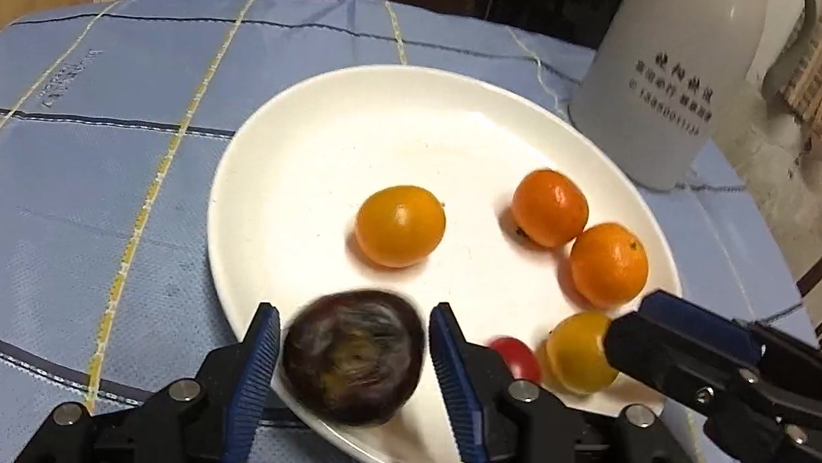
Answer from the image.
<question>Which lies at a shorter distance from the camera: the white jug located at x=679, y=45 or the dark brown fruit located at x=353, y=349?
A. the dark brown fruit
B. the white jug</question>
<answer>A</answer>
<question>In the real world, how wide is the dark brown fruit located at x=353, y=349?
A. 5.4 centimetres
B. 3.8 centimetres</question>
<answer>B</answer>
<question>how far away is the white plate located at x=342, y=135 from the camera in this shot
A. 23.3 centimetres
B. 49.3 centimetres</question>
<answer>A</answer>
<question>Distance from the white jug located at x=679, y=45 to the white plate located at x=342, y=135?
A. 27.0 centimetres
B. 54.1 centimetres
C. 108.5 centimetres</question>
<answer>A</answer>
